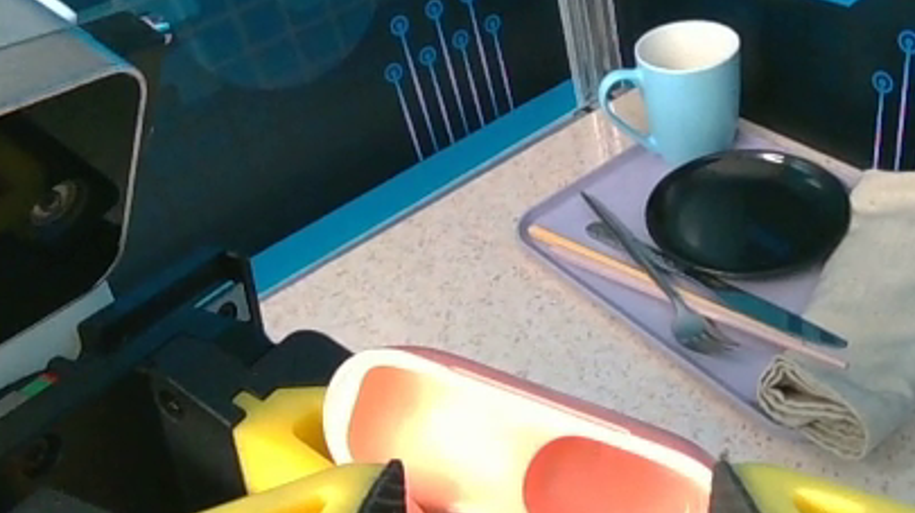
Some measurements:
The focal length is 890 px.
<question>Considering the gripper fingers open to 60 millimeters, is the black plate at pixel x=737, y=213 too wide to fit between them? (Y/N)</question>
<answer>Y.</answer>
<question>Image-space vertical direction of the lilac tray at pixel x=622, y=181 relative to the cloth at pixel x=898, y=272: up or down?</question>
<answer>Up.</answer>
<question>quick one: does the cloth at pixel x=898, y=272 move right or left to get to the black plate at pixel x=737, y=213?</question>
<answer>Left.</answer>
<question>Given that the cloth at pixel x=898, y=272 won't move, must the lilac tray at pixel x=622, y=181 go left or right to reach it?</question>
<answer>Right.</answer>
